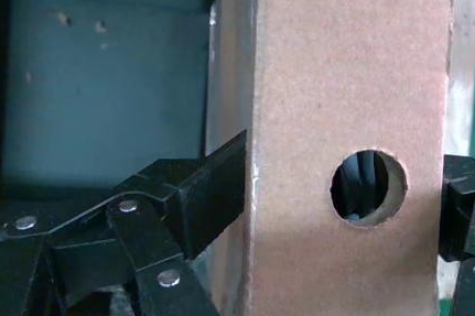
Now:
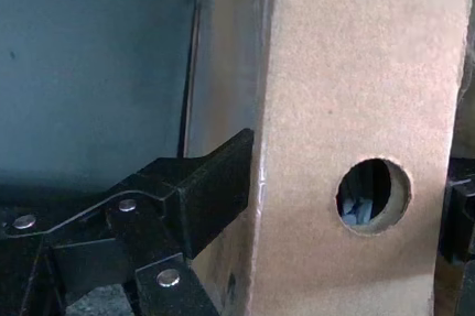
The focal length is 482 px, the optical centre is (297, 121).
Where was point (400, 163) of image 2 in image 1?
moved
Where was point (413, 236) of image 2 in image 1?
moved
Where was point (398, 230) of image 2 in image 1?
moved
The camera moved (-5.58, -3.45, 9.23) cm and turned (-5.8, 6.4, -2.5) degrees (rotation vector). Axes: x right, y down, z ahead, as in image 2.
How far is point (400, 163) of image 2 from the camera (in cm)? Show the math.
Match in image 1: it moved, so can't triangulate
Depth ≈ 12.1 cm
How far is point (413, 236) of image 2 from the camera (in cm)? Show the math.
Match in image 1: it moved, so can't triangulate
Depth ≈ 12.3 cm
